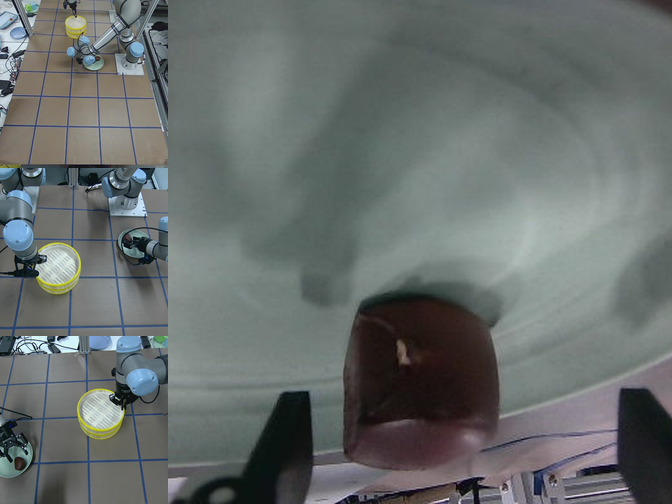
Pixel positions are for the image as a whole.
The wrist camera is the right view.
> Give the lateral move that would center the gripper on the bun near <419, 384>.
Left by 1.2 cm
